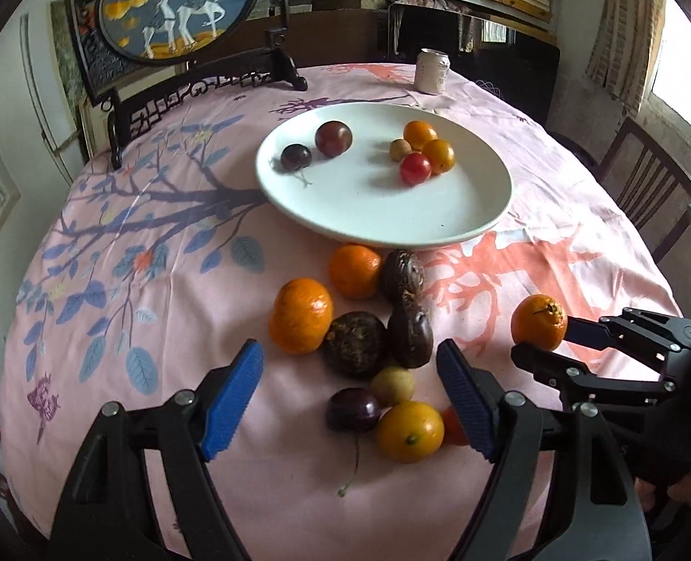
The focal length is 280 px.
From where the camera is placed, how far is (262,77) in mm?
445

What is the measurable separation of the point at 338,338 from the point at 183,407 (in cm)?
10.2

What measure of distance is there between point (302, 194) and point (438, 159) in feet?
0.452

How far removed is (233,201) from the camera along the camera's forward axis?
0.833 feet

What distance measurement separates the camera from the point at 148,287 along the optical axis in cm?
20.0

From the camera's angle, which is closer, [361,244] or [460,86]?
[361,244]

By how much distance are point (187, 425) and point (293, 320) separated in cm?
9.3

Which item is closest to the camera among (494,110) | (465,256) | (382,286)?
(382,286)

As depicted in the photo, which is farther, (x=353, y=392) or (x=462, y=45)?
(x=462, y=45)

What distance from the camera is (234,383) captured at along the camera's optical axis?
89mm

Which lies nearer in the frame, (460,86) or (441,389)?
(441,389)

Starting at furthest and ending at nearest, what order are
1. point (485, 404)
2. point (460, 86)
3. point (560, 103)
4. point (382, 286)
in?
point (560, 103), point (460, 86), point (382, 286), point (485, 404)

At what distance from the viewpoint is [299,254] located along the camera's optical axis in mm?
219

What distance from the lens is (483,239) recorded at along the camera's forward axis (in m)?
0.229

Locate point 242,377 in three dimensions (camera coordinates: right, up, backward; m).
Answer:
(-0.039, -0.037, -0.097)

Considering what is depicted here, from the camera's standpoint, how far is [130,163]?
33.0 centimetres

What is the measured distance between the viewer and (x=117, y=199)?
0.278 m

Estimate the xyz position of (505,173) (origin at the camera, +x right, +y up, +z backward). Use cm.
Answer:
(16.3, 10.7, -23.7)

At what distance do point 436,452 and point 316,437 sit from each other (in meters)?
0.071

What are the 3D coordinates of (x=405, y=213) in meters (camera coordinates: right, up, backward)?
(0.052, 0.059, -0.238)

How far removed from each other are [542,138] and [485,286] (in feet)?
1.199

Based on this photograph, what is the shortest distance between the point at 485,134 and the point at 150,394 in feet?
1.638

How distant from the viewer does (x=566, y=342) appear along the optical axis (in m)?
0.171
